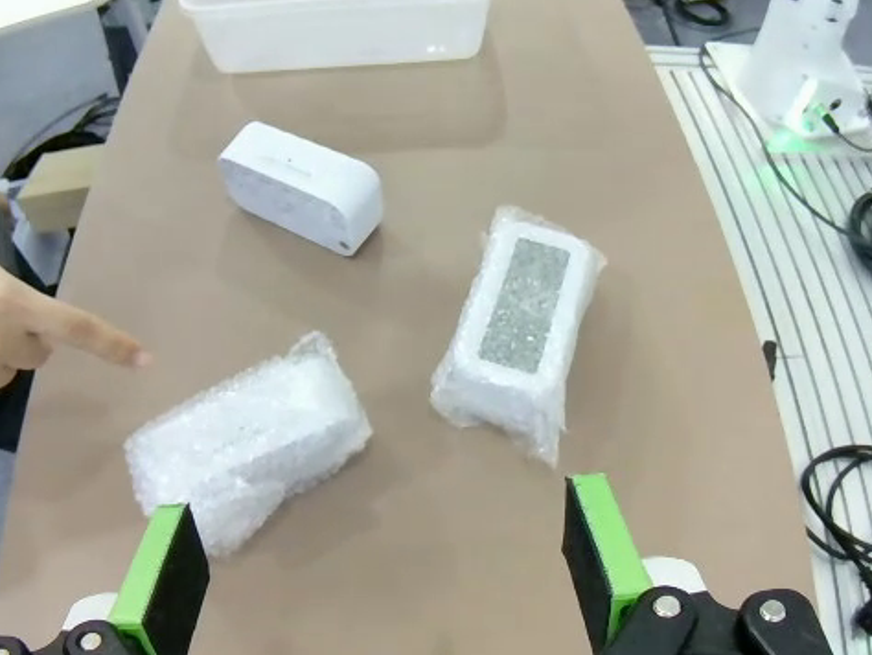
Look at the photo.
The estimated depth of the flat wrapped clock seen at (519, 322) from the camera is 441 mm.
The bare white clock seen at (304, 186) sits 502 mm from the camera.
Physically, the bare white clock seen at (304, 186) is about 142 mm in length.
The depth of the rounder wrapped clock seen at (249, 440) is 387 mm.
